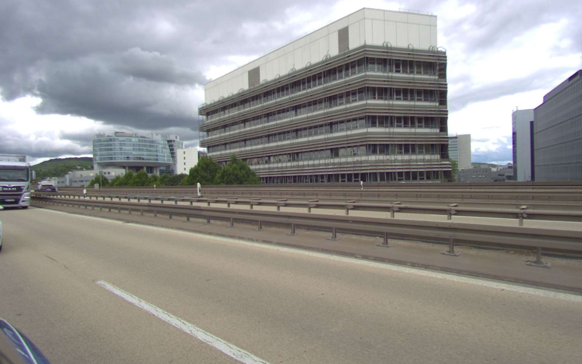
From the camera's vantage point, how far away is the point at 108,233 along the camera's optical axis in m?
10.7

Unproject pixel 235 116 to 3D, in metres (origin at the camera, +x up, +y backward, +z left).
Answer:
(14.76, -76.13, 12.93)

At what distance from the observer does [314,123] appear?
57134mm

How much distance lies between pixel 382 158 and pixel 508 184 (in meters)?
33.1

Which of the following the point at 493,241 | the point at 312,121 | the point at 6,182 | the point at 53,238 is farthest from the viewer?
the point at 312,121

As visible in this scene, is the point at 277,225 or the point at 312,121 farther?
the point at 312,121

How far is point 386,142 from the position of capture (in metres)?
50.2

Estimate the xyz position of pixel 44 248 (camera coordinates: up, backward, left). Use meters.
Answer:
(-1.61, -8.14, 6.19)

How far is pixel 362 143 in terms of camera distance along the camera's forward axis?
49970 mm

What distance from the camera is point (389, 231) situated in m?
6.68

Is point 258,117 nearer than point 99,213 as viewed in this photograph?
No

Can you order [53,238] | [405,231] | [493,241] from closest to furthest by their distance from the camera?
1. [493,241]
2. [405,231]
3. [53,238]

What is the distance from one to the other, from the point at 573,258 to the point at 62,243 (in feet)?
37.6

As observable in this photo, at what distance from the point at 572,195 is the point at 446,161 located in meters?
39.0

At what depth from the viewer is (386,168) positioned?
49.9 meters

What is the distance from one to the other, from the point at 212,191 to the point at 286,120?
32.2 m

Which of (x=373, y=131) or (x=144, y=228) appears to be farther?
(x=373, y=131)

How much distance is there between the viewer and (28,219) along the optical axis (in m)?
16.3

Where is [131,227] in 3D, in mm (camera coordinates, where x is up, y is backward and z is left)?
(-1656, -12254, 6002)

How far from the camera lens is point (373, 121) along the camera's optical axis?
5932cm

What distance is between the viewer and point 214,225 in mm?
11373

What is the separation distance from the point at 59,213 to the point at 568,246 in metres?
23.8

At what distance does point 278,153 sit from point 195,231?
5426 centimetres
